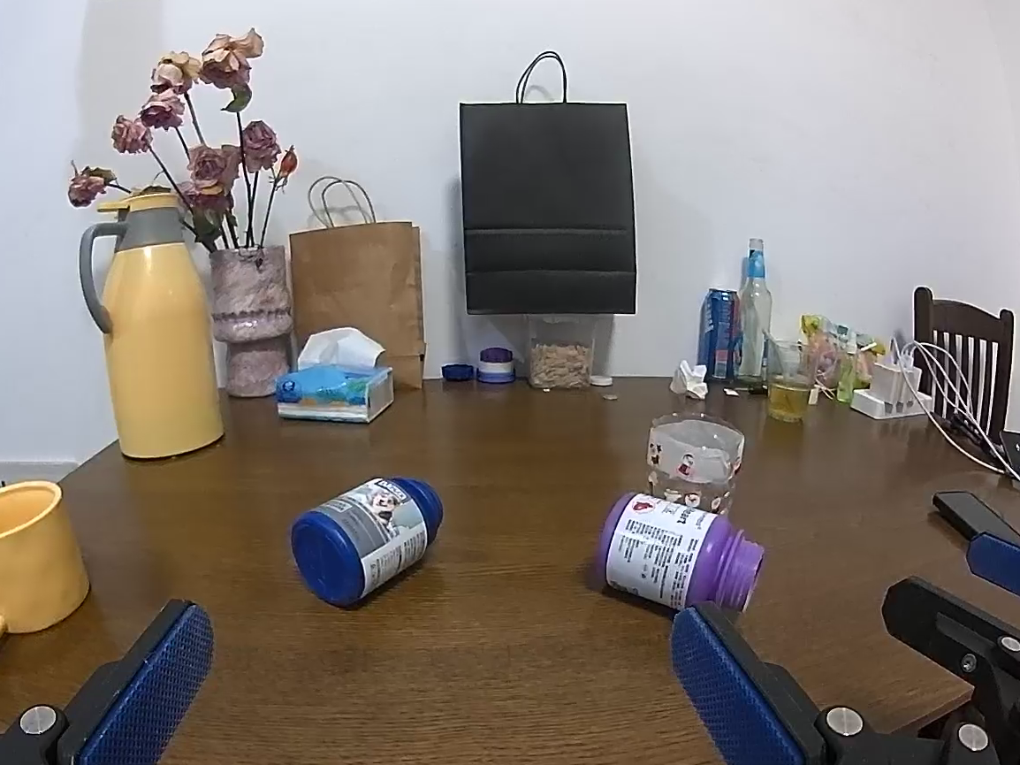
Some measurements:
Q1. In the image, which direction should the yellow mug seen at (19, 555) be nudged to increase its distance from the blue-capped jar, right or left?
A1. Left

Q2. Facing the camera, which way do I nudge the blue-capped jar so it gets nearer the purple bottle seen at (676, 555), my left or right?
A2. Left

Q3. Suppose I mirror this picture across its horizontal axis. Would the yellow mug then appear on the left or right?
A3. Left

